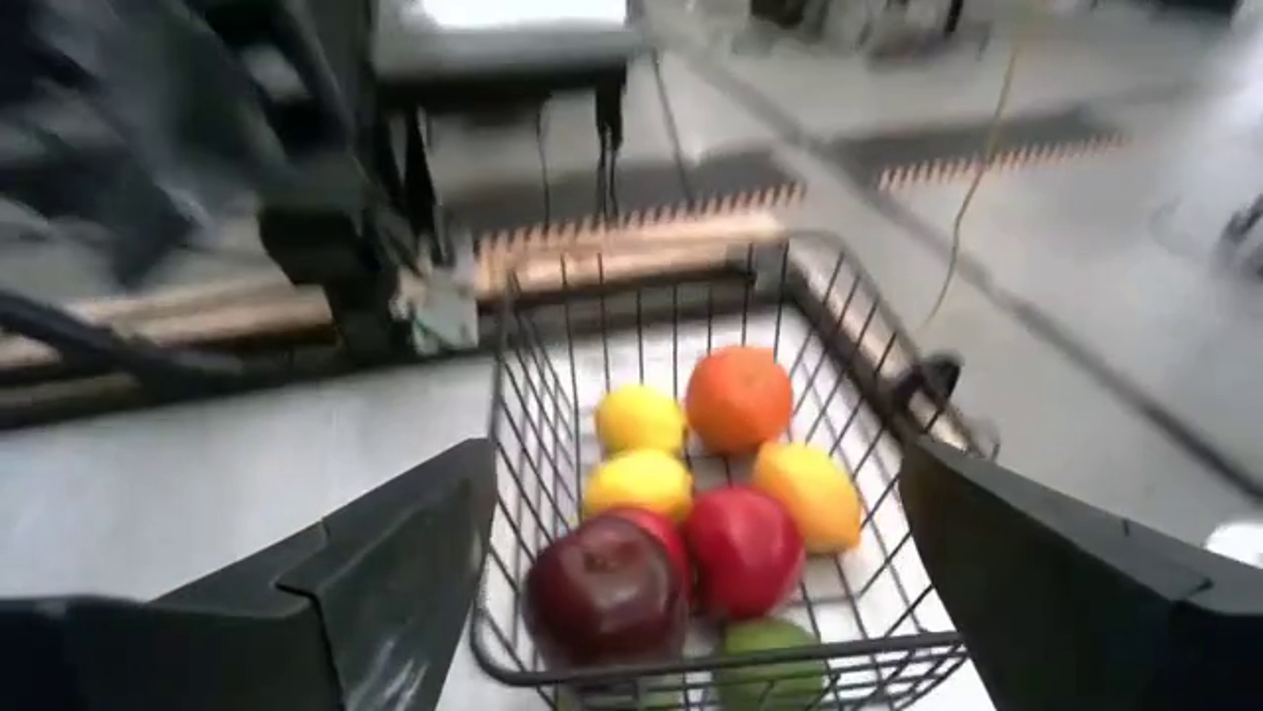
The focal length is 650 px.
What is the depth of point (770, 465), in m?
0.319
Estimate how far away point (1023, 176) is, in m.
2.177
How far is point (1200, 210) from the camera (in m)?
1.984
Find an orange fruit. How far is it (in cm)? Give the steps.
Pixel: (739, 397)
Edges: (685, 399), (792, 399)
Apparent size = 792 − 685 = 107 px
Real size ≈ 5.8 cm
Depth = focal length × real size ÷ apparent size = 650 × 5.8 ÷ 107 = 35.2 cm
